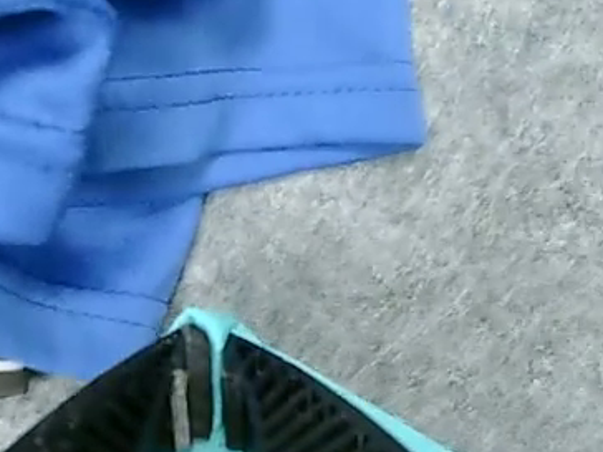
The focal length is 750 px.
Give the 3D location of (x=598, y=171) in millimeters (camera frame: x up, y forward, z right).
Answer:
(13, 185, 70)

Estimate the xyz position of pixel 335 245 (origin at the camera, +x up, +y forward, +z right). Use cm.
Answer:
(-0.4, 17.0, 0.8)

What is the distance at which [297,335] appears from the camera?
169 mm

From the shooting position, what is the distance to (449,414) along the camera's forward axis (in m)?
0.180

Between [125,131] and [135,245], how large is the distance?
0.024m

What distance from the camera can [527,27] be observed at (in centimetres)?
17.8

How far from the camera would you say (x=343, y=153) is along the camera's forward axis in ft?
0.553

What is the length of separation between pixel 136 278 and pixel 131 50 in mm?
48

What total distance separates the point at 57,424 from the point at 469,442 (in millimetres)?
112

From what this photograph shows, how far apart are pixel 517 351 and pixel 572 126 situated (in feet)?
0.178

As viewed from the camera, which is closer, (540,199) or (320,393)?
(320,393)

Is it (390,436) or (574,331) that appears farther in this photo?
(574,331)

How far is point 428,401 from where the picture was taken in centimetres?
17.8

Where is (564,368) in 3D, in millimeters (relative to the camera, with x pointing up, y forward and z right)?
(-34, 186, 62)

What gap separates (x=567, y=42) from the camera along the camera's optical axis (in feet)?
0.593

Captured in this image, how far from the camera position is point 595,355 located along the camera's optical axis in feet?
0.618

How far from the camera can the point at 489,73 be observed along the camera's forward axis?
17.6cm

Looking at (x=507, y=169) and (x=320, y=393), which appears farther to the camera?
(x=507, y=169)

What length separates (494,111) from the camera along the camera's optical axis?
17.7 cm

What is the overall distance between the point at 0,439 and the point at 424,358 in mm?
95

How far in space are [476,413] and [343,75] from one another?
85 millimetres
